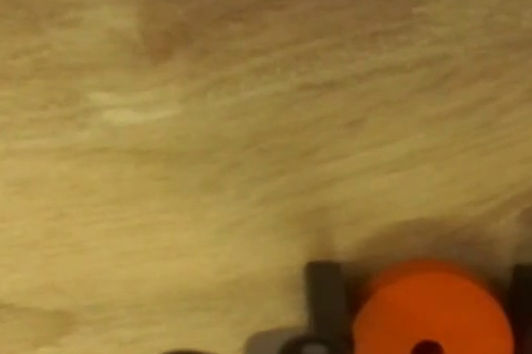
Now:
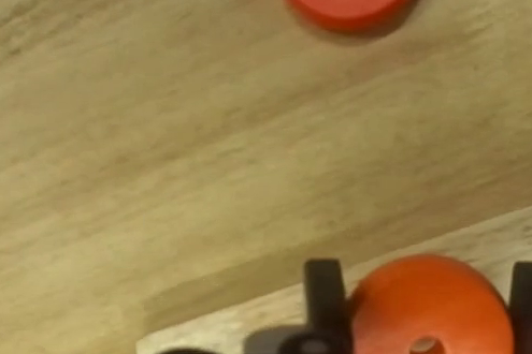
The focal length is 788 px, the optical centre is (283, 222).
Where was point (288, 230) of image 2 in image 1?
out of view
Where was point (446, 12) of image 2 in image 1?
out of view
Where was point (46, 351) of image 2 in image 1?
out of view
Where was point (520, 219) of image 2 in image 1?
out of view
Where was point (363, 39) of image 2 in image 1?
out of view
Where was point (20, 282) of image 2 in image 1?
out of view
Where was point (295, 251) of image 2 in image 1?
out of view
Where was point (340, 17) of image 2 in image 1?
out of view
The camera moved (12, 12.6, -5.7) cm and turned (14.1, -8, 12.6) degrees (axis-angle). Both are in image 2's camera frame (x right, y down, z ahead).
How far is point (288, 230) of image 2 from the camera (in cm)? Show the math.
Match in image 1: out of view, so can't triangulate
Depth by eye ~ 20.7 cm
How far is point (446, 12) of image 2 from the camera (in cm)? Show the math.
Match in image 1: out of view, so can't triangulate
Depth by eye ~ 20.2 cm
